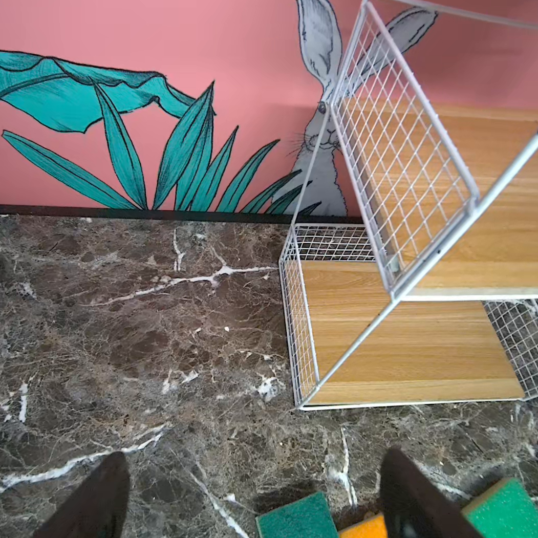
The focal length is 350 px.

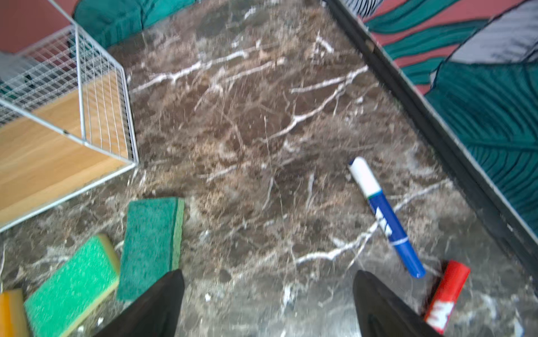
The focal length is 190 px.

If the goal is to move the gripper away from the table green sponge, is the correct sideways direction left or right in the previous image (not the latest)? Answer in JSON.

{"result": "left"}

